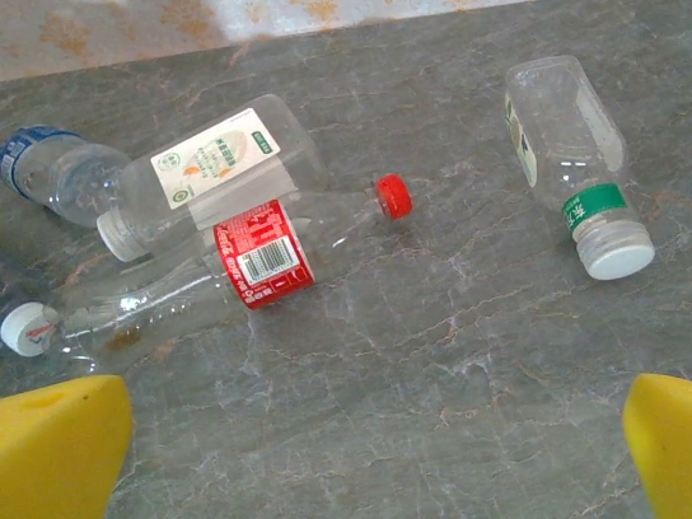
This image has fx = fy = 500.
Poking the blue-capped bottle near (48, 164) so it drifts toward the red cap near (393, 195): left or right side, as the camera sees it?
left
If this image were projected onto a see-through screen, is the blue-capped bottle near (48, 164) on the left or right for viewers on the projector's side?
left
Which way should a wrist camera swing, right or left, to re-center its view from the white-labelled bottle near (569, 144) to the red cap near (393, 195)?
left
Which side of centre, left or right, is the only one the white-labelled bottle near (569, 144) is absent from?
left
